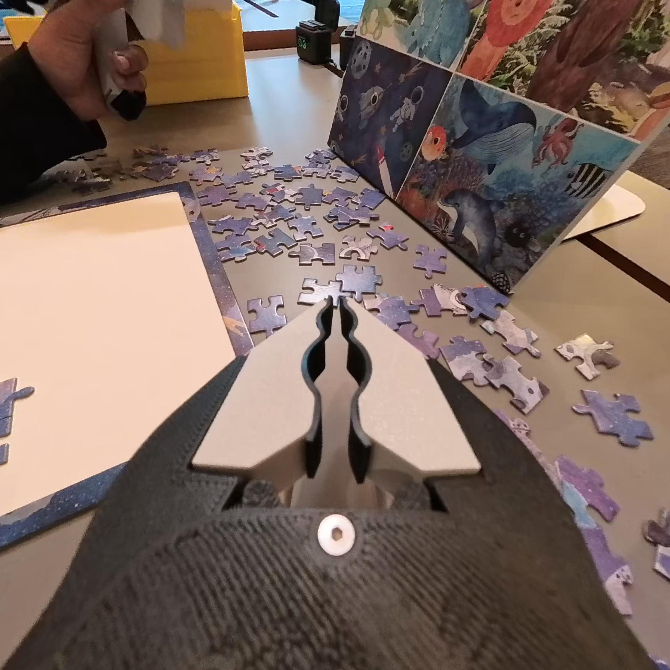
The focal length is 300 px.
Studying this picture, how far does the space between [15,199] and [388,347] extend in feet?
1.375

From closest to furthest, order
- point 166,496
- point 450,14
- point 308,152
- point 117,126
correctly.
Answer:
point 166,496
point 450,14
point 308,152
point 117,126

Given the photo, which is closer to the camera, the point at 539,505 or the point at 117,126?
the point at 539,505

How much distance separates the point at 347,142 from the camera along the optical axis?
35.2cm

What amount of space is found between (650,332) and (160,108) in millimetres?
656

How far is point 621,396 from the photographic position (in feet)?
0.618

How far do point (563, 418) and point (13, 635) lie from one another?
282 mm

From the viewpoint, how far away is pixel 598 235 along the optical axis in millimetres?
287

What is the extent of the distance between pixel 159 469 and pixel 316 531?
3.7 centimetres

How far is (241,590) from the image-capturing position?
45 millimetres

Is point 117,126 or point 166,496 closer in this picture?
point 166,496

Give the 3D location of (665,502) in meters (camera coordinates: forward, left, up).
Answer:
(0.155, -0.170, -0.085)

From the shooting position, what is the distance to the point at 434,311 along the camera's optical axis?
22.8cm

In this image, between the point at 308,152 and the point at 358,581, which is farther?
the point at 308,152

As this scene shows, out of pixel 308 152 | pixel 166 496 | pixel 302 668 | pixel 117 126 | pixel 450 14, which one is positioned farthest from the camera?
pixel 117 126

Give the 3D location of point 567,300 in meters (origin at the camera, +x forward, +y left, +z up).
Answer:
(0.236, -0.186, 0.028)

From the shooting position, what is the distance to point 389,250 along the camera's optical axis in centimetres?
27.1

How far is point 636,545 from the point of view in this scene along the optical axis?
0.146 metres

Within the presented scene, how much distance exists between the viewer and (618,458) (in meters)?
0.168

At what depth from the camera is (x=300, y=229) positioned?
0.286 meters

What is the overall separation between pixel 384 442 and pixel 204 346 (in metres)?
0.172

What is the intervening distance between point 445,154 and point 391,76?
0.108 meters

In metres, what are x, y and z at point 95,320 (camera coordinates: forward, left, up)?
(0.219, 0.172, 0.011)
